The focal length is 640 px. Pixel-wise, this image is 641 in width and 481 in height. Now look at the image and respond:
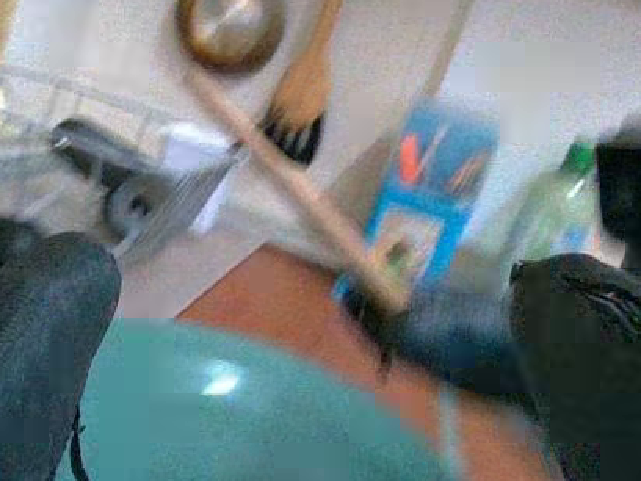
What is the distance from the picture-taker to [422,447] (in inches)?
14.04

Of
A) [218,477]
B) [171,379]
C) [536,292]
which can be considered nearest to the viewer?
[536,292]

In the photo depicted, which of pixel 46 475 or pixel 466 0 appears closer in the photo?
pixel 46 475

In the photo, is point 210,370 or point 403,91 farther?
point 403,91

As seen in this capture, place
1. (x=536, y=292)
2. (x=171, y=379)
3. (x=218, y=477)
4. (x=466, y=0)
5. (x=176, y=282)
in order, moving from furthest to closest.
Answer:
(x=466, y=0) → (x=176, y=282) → (x=171, y=379) → (x=218, y=477) → (x=536, y=292)

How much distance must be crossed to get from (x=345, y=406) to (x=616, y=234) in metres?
0.204

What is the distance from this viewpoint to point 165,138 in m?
0.637

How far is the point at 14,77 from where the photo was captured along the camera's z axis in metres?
0.691

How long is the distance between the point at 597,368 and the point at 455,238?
602 mm

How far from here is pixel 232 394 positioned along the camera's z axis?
1.229 ft

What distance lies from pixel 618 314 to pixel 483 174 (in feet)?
2.142

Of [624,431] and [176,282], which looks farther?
[176,282]

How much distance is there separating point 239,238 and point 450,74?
0.317 m

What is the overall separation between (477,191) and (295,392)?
0.401 m

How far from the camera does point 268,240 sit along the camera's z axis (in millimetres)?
771

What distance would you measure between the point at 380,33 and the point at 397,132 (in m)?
0.121

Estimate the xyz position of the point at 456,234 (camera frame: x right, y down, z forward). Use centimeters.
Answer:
(14.0, -0.6, 67.2)

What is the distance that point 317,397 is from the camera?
0.387 meters

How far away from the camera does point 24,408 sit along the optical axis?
2.61 inches

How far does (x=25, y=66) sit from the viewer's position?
71.8cm

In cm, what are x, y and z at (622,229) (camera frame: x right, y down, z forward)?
(10.3, -0.4, 22.8)

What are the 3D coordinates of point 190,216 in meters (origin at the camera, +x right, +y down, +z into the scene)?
(-0.134, -0.024, 0.638)

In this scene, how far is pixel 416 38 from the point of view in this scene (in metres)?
0.757
